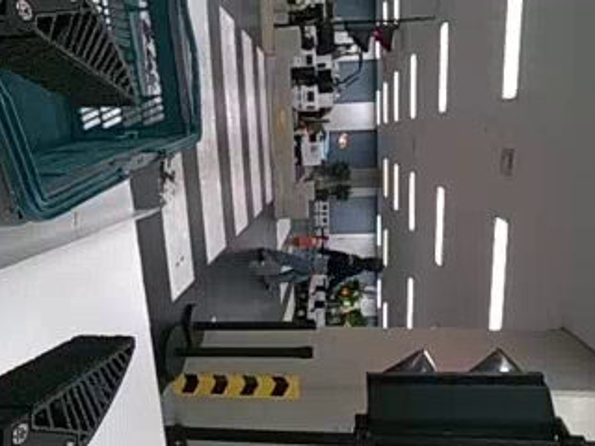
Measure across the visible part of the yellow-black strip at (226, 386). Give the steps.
Actual span: about 78.2 cm
Endpoints: (173, 386), (298, 386)
Span in pixels = 298 - 173 = 125 px
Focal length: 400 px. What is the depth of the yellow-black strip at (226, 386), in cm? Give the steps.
Depth = focal length * actual span / span in pixels = 400 * 78.2 / 125 = 250.2 cm
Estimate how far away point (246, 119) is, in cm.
473.2
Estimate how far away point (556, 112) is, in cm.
297.7
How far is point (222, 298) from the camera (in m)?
3.64
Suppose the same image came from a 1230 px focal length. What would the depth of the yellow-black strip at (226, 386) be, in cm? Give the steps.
Depth = focal length * actual span / span in pixels = 1230 * 78.2 / 125 = 769.5 cm
